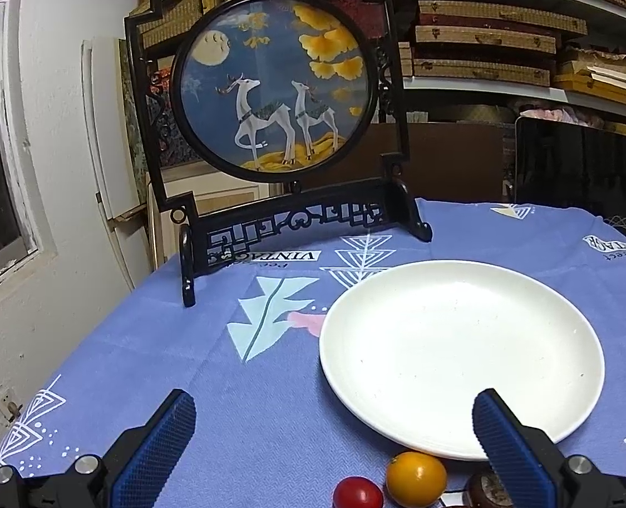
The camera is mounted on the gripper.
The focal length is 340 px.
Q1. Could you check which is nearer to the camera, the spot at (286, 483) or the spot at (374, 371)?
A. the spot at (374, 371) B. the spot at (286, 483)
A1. B

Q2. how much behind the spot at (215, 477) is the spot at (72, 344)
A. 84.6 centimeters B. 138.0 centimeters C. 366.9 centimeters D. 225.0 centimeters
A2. A

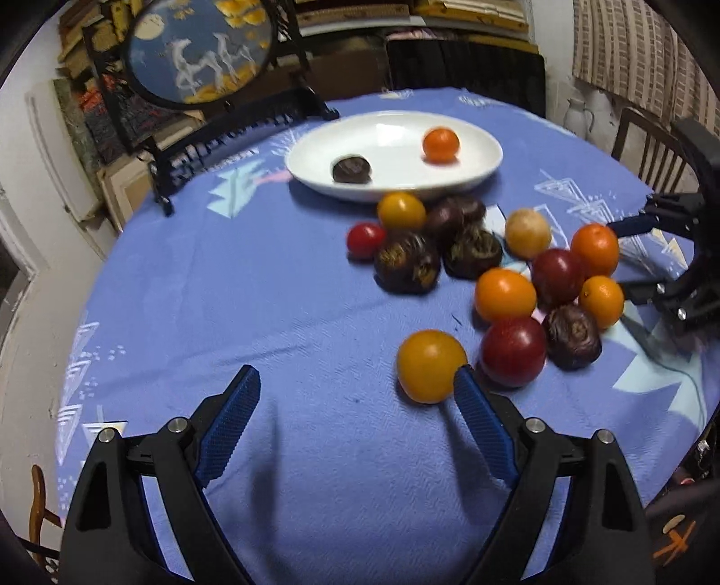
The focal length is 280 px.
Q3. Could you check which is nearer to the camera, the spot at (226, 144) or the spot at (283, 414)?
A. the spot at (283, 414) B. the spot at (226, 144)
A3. A

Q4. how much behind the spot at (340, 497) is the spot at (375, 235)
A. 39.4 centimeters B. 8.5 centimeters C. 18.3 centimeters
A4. B

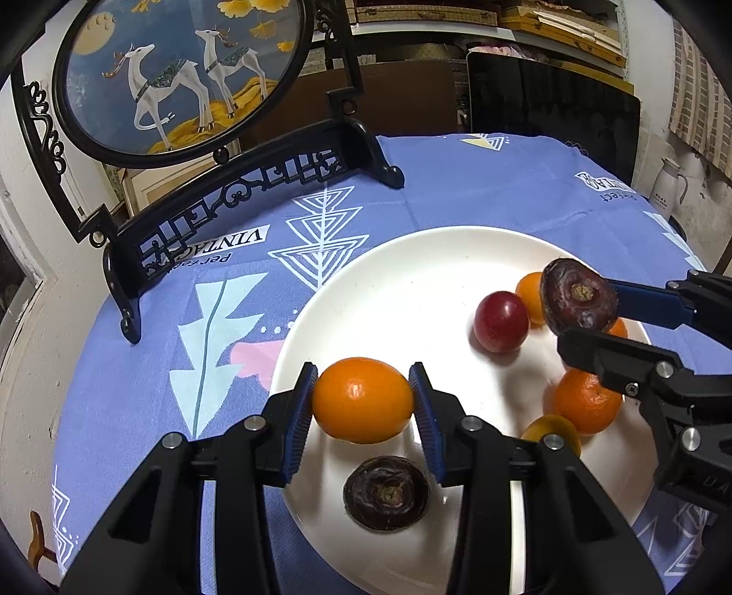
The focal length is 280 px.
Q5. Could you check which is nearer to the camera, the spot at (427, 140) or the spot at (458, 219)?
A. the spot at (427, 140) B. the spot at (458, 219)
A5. B

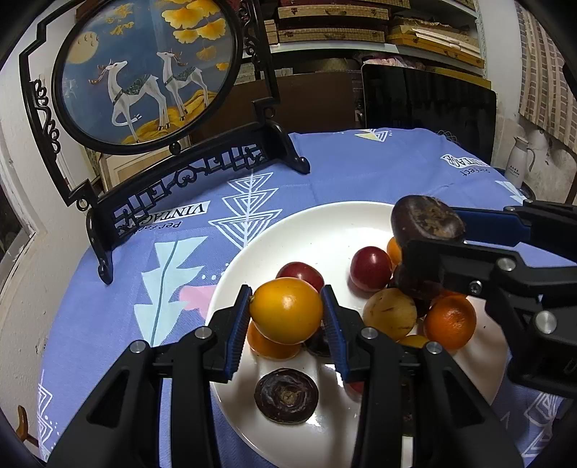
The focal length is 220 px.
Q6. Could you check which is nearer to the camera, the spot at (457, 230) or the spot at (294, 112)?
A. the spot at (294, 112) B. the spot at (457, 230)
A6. B

